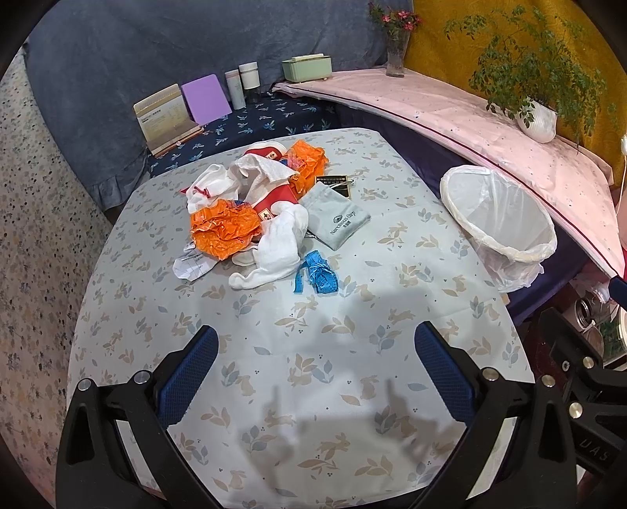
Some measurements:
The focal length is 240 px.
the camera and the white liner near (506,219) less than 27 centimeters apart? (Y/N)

N.

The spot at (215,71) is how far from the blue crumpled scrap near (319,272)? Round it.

Looks like 104 centimeters.

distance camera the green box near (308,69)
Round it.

Somewhere near 79 centimeters.

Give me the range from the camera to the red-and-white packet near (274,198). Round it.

32 centimeters.

